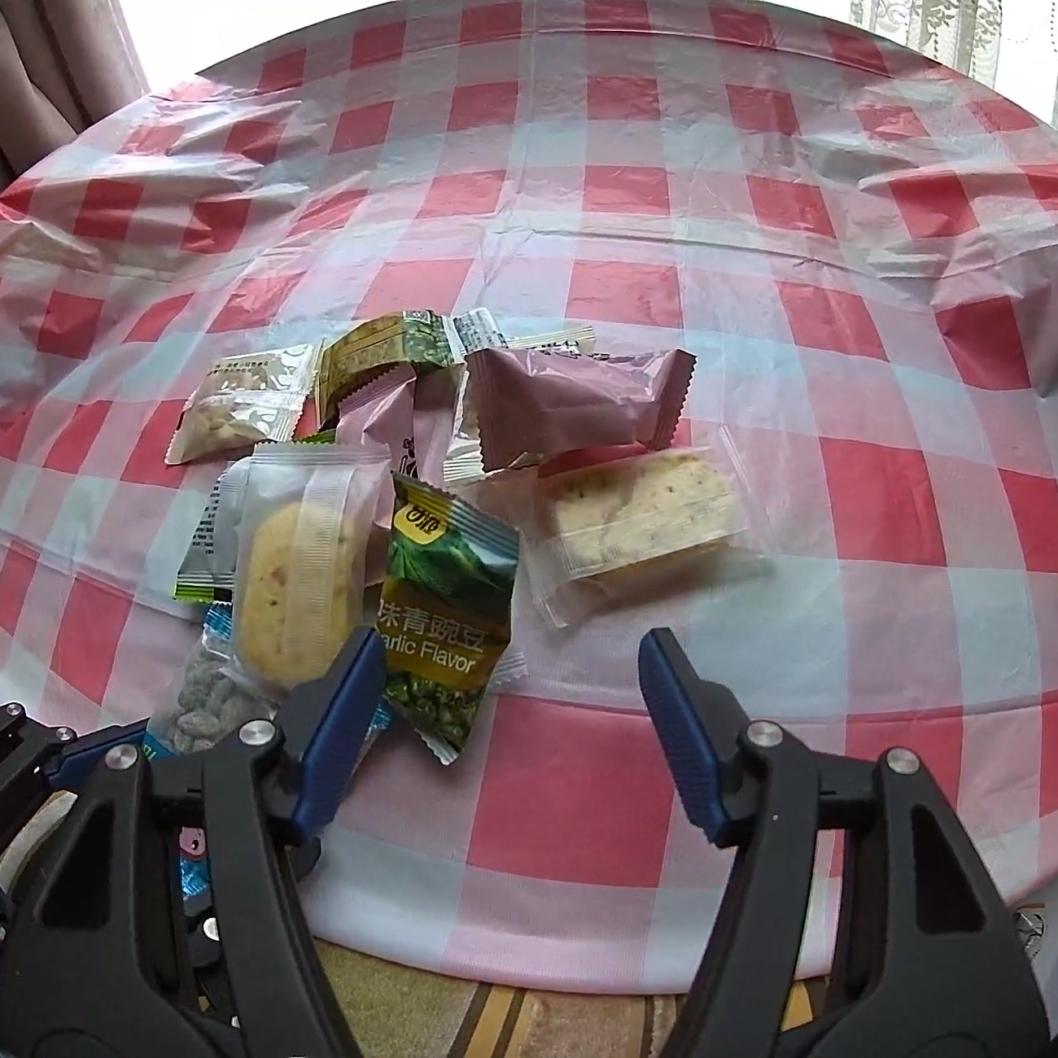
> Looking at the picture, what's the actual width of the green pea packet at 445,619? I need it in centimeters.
3.6
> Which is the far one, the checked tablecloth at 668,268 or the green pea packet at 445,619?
checked tablecloth
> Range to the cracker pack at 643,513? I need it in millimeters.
153
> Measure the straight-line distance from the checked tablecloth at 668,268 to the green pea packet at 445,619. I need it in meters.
0.217
